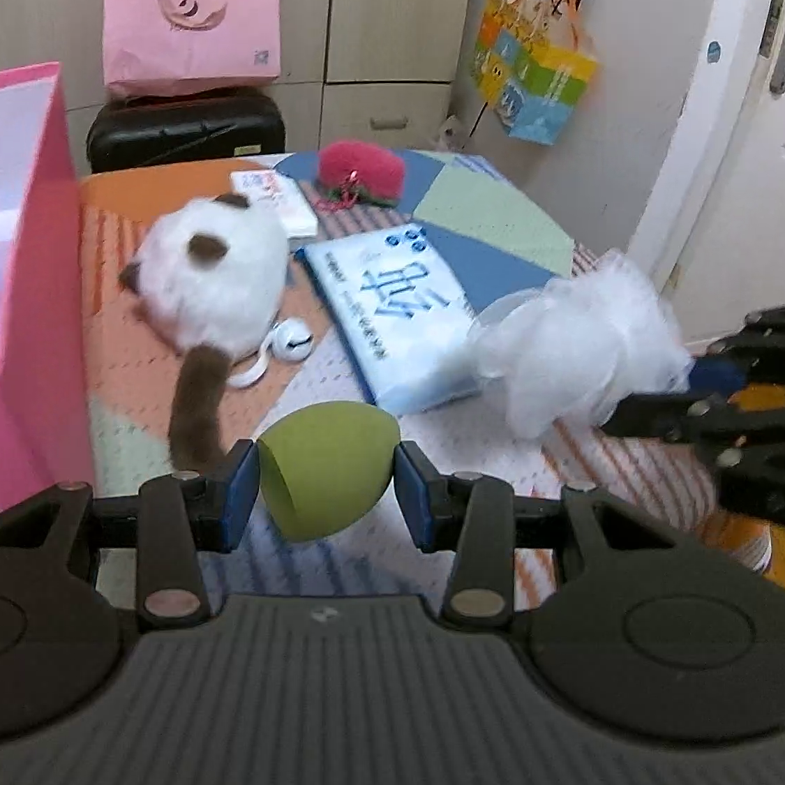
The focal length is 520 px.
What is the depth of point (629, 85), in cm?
66.7
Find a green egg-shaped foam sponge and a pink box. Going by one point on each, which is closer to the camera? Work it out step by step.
Green egg-shaped foam sponge: at (329, 455), depth ≈ 14.6 cm
Pink box: at (10, 446), depth ≈ 10.7 cm
Comparison: 10.7 < 14.6
Answer: pink box
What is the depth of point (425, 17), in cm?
101.9
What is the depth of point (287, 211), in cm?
32.1
